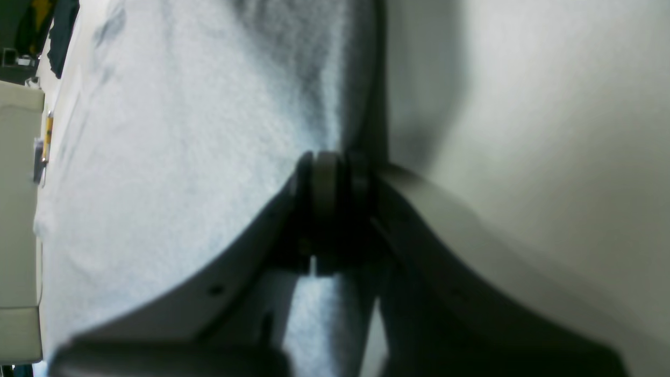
What's the as-the-crow-flies distance from the fabric @ 206,156 to pixel 560,245?
[A] 19 centimeters [B] 29 centimeters [C] 45 centimeters
Answer:
[A]
Depth ordering question: the fabric @ 206,156 in front of pixel 159,207 relative to the camera?
[A] No [B] Yes
Answer:
[B]
what is distance of pixel 651,284 to the camera
Roughly is fine.
Answer:
7 centimeters
Given pixel 192,255 and pixel 263,258, return the one farther from the camera.
[A] pixel 263,258 [B] pixel 192,255
Answer:
[B]
Depth estimate for pixel 560,245, please.
[A] 8 centimeters [B] 13 centimeters [C] 35 centimeters [D] 22 centimeters
Answer:
[A]
How far off is pixel 6,301 from pixel 71,264?
[A] 62 centimeters [B] 31 centimeters
Answer:
[B]
Would you say pixel 6,301 lies more than 40 centimeters from where the camera is?
[A] No [B] Yes
Answer:
[B]
Depth of pixel 71,264 from the viewer?
[A] 39 centimeters [B] 19 centimeters [C] 159 centimeters [D] 79 centimeters
Answer:
[A]
